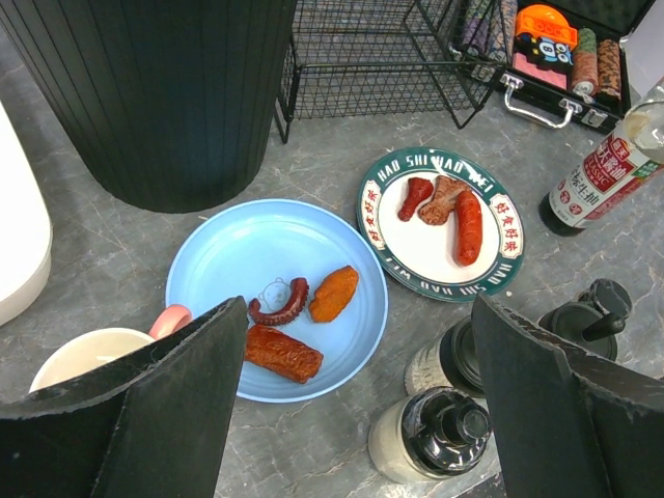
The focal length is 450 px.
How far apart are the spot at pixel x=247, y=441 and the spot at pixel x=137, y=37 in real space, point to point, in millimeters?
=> Around 305 millimeters.
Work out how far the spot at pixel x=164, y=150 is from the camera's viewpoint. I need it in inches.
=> Around 14.6 inches.
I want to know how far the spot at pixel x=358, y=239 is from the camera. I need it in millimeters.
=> Around 454 millimeters.
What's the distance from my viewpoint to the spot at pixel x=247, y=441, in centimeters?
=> Around 37.5 centimeters.
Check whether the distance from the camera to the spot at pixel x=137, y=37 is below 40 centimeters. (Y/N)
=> Y.
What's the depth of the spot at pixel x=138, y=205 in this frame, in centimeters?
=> Around 45.3 centimeters.
